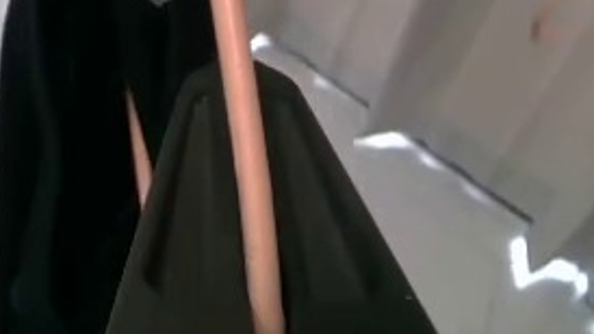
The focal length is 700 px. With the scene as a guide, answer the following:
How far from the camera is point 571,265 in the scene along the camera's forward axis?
1.414m

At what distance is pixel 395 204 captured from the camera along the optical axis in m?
1.479

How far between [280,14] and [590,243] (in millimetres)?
771

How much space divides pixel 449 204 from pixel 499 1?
440 millimetres

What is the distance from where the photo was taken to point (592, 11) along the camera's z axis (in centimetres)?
116.9

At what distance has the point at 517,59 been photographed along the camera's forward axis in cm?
130.3

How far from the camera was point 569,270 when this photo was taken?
1.423 m

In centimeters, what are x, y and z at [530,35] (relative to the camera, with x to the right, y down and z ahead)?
(39.1, -22.8, 126.1)

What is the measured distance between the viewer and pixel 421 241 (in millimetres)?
1443

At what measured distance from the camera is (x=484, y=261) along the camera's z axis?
144.9 cm

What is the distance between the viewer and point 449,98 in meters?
1.449

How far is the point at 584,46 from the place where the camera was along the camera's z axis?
1.211m

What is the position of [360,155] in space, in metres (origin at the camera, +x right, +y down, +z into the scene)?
(0.128, -0.029, 1.536)

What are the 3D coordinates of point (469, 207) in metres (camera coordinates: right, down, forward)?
(0.340, 0.076, 1.516)

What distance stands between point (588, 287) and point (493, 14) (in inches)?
21.28
